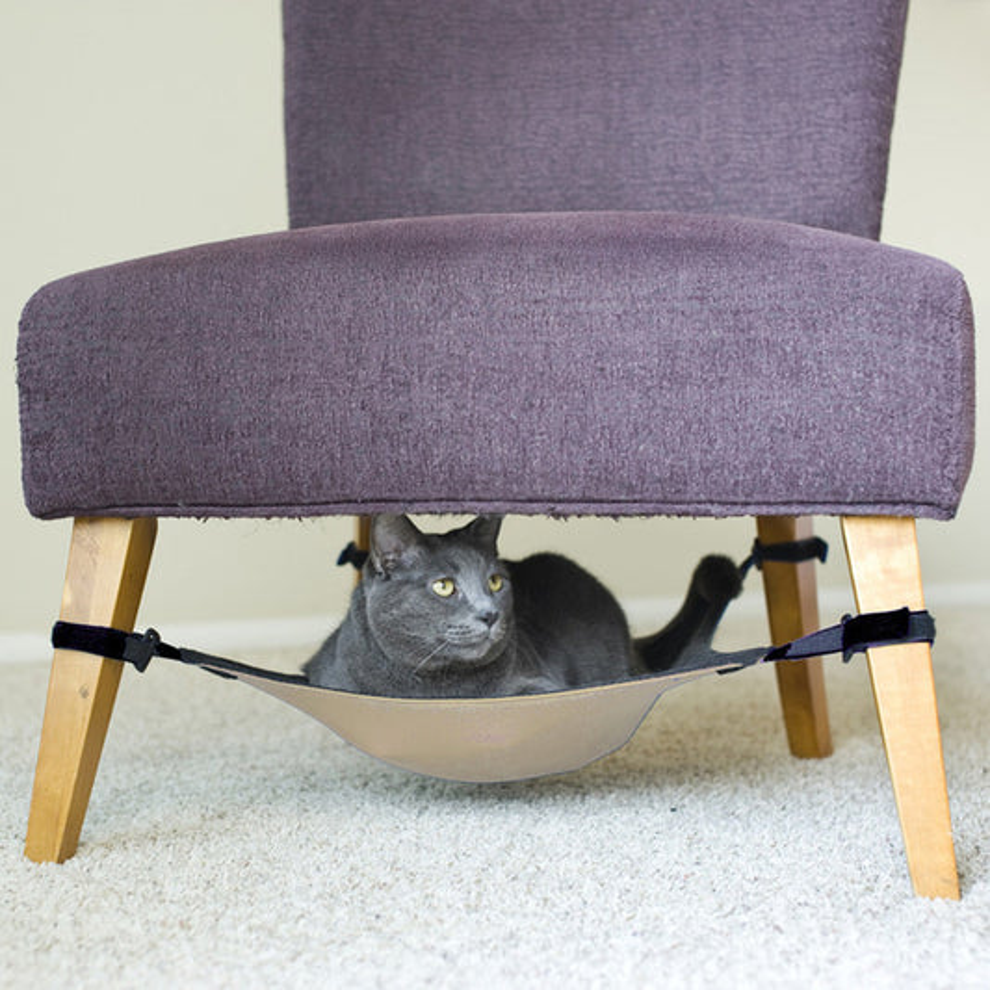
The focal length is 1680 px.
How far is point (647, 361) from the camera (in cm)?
99.0
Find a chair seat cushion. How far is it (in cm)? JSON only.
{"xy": [502, 376], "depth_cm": 99.7}
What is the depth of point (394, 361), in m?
1.003
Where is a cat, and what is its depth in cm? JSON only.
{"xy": [496, 619], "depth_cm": 116.0}
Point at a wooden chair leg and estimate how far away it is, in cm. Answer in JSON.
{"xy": [905, 699], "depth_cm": 100.9}
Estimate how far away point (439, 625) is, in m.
1.158
